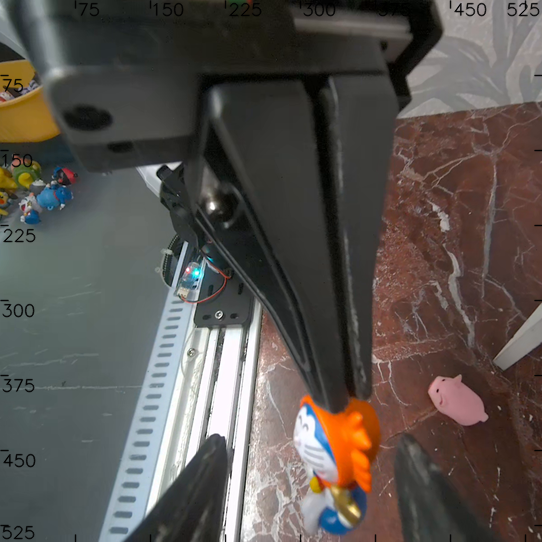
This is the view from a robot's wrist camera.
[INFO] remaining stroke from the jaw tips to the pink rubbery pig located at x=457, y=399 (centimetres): 13
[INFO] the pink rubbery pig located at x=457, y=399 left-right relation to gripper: right
